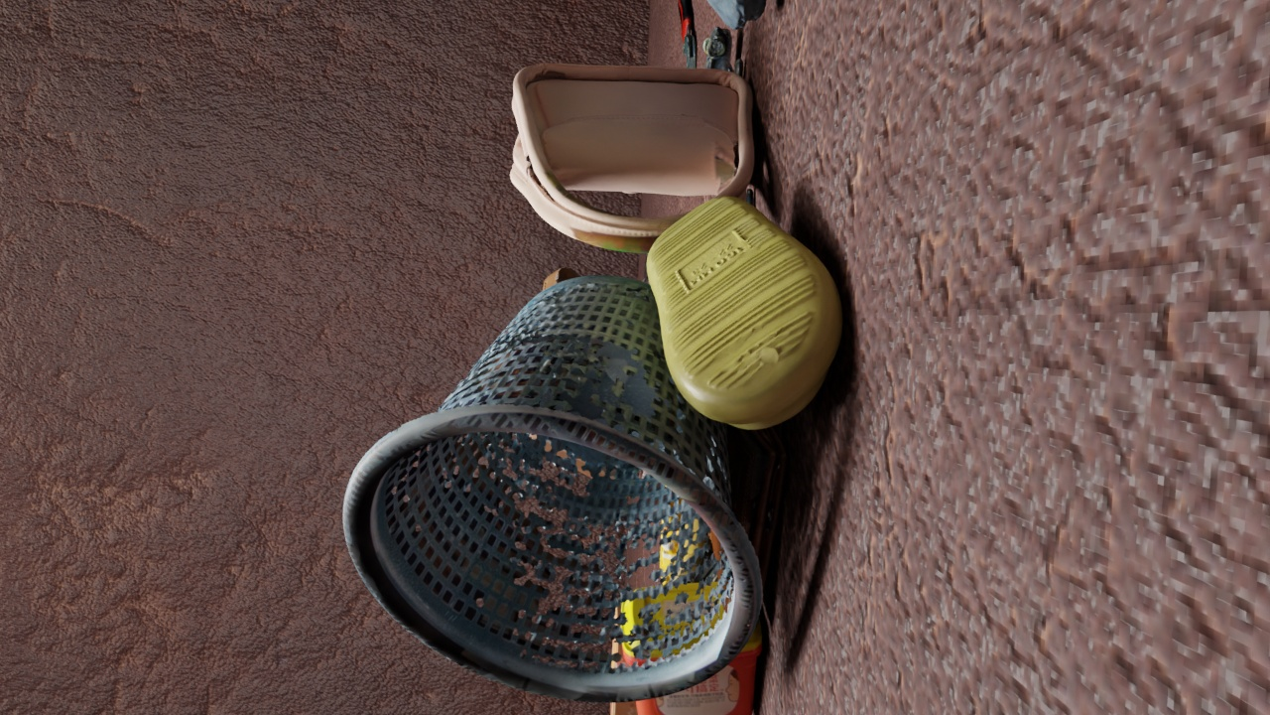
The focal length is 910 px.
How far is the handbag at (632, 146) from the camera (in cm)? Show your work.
Opposite edges: (512, 154), (755, 154)
Real span ≈ 18.0 cm
Apparent span = 755 - 512 = 243 px
Distance = focal length * real span / apparent span = 910 * 18.0 / 243 = 67.4 cm
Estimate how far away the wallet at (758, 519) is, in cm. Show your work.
Opposite edges: (766, 429), (766, 613)
Real span ≈ 11.9 cm
Apparent span = 613 - 429 = 184 px
Distance = focal length * real span / apparent span = 910 * 11.9 / 184 = 58.9 cm
